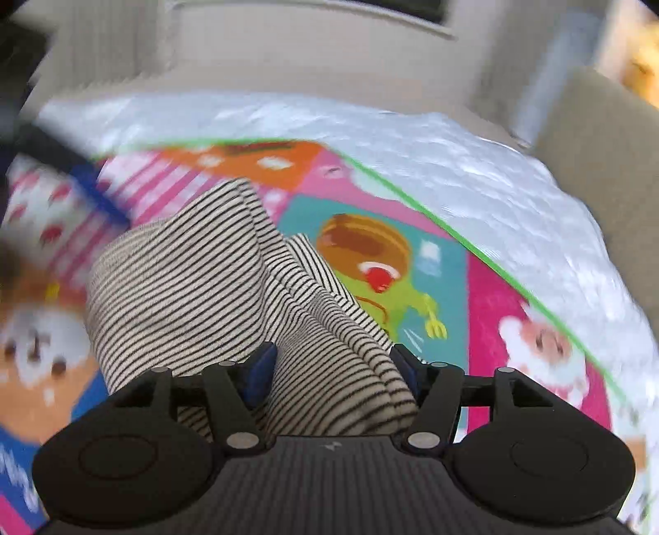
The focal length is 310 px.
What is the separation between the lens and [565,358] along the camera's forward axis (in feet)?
0.731

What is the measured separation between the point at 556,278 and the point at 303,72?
130.4 cm

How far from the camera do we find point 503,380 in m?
0.077

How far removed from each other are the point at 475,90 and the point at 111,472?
1.648 metres

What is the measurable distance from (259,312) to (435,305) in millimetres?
159

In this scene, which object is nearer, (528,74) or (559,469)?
(559,469)

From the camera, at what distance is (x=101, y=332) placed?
11.9 cm

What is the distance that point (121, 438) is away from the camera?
1.92 inches

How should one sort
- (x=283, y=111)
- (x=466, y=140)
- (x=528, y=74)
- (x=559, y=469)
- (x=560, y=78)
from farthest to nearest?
(x=528, y=74) → (x=560, y=78) → (x=466, y=140) → (x=283, y=111) → (x=559, y=469)

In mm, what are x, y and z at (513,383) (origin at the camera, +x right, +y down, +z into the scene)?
(53, 31, 76)

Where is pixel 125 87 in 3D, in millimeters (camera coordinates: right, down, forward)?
(-835, -774, 844)

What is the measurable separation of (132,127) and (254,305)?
1.466ft

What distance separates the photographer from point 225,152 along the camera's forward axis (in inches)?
13.12

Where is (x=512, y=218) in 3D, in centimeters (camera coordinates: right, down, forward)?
(25.1, -8.5, 37.1)

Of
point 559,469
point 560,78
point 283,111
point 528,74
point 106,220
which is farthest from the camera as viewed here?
point 528,74

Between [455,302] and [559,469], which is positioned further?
[455,302]

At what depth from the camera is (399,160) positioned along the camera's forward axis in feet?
1.332

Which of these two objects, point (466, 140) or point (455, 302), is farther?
point (466, 140)

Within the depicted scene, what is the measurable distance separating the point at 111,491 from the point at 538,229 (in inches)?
19.37

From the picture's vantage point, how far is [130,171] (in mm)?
279

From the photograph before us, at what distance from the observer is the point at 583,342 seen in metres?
0.250

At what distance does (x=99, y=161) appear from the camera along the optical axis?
0.282 metres

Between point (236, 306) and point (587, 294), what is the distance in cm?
42.0
